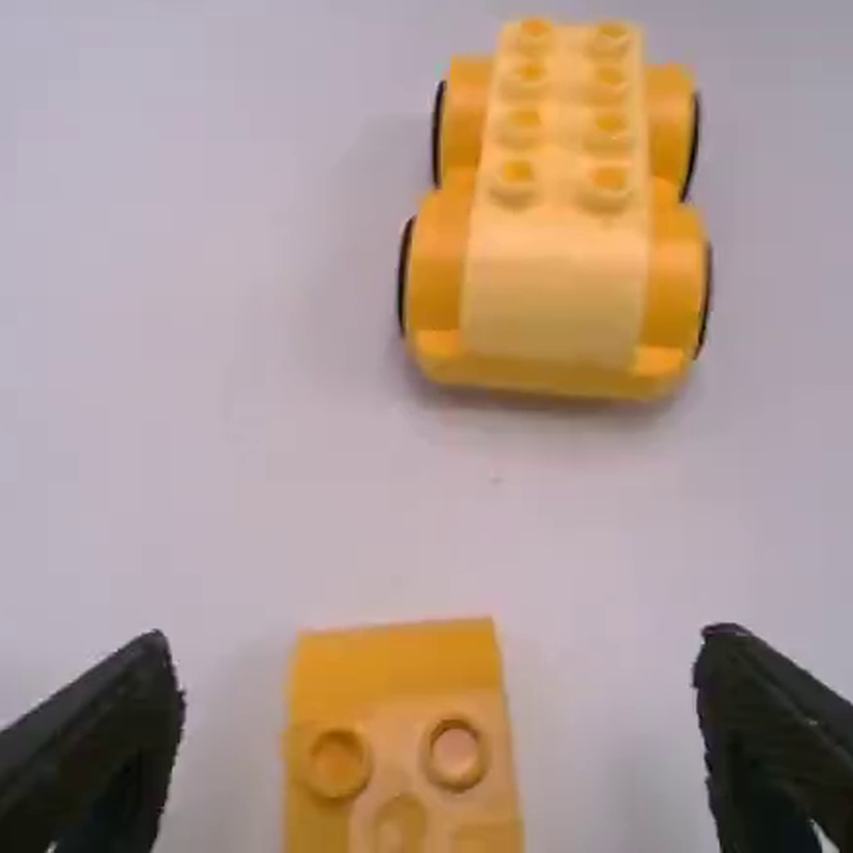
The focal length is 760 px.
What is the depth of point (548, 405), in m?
0.162
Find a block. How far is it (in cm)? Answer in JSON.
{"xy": [403, 759], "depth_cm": 10.4}
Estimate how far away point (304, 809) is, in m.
0.102
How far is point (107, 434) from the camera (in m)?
0.162
